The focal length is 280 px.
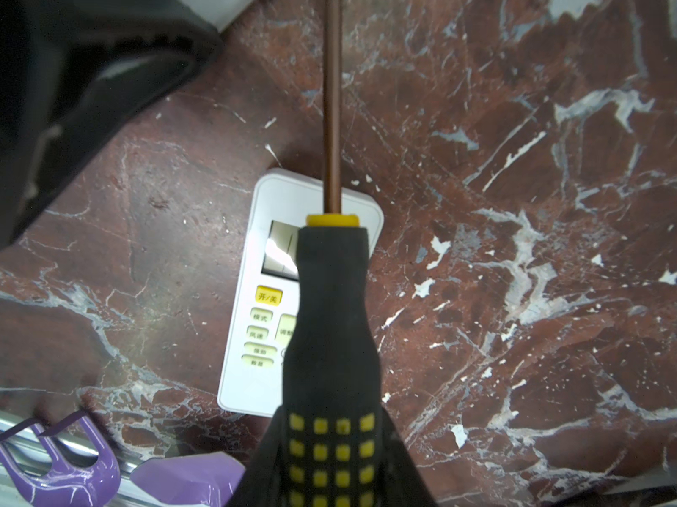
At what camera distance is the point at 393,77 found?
0.114m

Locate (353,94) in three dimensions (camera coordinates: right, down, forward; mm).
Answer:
(6, -59, 115)

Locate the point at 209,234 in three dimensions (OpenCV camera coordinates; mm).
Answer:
(-62, -8, 134)

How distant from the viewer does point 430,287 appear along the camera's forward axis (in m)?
0.158

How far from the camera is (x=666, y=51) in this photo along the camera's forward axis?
12.0cm

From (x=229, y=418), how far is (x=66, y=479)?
0.126m

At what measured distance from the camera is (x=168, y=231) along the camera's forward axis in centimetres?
13.1

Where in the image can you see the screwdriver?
(331, 316)

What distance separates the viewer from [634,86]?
0.124 meters

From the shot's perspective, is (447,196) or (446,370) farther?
(446,370)

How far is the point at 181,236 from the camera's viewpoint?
133 mm

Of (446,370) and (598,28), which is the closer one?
(598,28)

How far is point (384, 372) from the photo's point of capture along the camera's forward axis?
0.183m

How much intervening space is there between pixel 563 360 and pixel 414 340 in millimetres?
104

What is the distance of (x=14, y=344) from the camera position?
150 mm

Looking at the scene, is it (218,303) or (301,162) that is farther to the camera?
(218,303)

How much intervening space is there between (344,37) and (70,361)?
21.2 centimetres

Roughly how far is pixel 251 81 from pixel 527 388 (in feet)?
0.784
